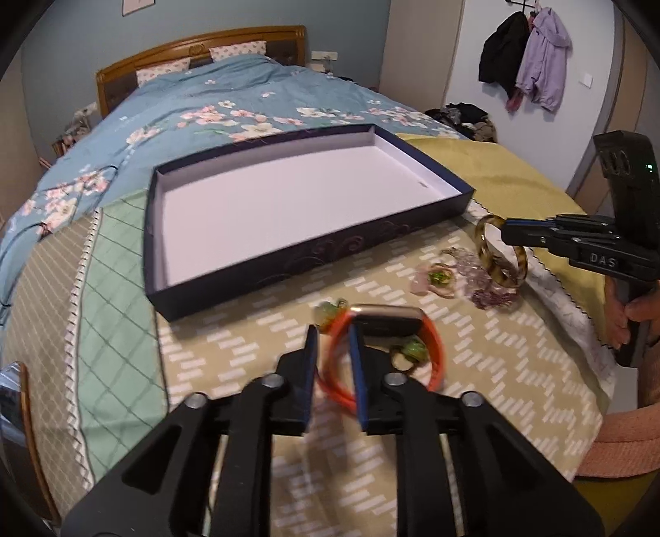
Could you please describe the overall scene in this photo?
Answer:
A black gripper reaches toward an orange-banded item on a patterned cloth, while a second hand-held gripper on the right is near a round bangle. An open, shallow dark-edged container with a pale interior sits behind them. In the background are a bed with a wooden headboard and some clothes hanging on a white surface.
What's the 3D distance the orange watch at [388, 331] to pixel [244, 345]? Give it in mm.
Answer:
85
Which one is deeper in the image, the dark box at [289, 264] or pixel [416, 401]?
Answer:
dark box at [289, 264]
what's the real distance the dark box at [289, 264] to the patterned cloth at [256, 355]
Give it in mm.
Answer:
61
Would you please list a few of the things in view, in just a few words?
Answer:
Box, bangle, grippers, pillows, bed, hanging clothes
So which is further, the patterned cloth at [256, 355] or pixel [427, 399]?
Answer:
patterned cloth at [256, 355]
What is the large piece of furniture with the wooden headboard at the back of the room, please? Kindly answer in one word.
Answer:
Bed
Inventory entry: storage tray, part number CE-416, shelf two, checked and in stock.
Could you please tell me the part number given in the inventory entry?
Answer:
The part number is CE-416.
